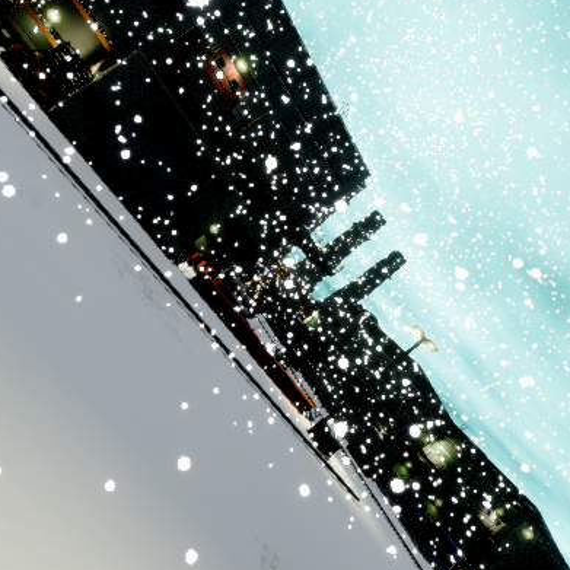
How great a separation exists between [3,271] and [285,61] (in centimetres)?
2687

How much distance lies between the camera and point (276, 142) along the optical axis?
31.8m

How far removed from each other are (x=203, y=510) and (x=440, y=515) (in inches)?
2660

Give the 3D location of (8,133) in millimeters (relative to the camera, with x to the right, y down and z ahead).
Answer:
(-8092, -4439, 12790)

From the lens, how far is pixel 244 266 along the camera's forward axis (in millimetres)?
34963

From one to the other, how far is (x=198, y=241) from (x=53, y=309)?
25092mm

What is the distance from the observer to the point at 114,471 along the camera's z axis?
6964 mm

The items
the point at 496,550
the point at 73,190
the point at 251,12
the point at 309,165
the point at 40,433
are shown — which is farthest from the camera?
the point at 496,550

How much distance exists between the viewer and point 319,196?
35018mm

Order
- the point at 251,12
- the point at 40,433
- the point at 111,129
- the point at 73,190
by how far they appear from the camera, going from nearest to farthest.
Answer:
1. the point at 40,433
2. the point at 73,190
3. the point at 111,129
4. the point at 251,12

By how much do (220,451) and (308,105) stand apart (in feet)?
84.4

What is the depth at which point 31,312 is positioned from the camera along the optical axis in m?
7.54

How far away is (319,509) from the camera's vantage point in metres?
19.0

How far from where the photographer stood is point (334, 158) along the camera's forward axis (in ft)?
112

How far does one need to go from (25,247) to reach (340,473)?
26443 mm

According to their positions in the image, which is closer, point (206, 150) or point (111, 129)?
point (111, 129)

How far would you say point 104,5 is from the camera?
2418 centimetres

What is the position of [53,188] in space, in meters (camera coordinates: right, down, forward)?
(-6.97, -2.93, 13.46)

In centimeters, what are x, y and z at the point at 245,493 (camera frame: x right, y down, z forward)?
(-97, 479, 1189)

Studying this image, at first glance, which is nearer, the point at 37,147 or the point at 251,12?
the point at 37,147

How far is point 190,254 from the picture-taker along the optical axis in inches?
990

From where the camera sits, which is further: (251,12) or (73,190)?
(251,12)

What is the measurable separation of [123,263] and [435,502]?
66.1 m
